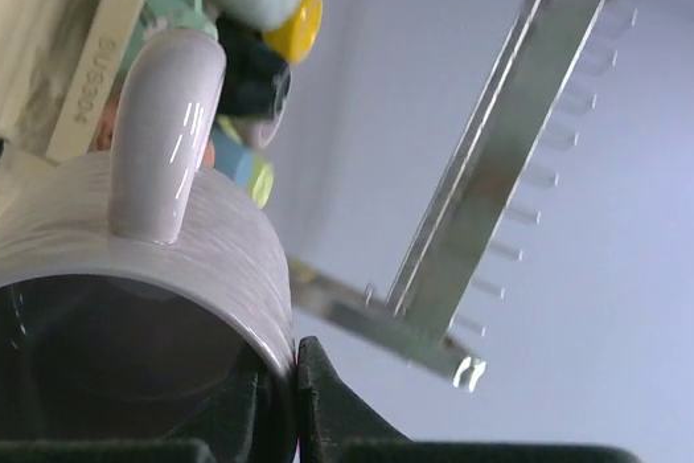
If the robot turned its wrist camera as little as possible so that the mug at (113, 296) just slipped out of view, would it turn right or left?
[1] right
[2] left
1
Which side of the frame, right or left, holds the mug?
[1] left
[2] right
1
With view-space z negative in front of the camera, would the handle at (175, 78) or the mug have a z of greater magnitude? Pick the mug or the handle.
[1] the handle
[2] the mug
2
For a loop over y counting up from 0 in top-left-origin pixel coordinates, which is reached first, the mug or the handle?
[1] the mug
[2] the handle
2
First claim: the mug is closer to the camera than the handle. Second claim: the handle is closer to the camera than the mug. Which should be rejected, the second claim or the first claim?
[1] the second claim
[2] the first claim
2
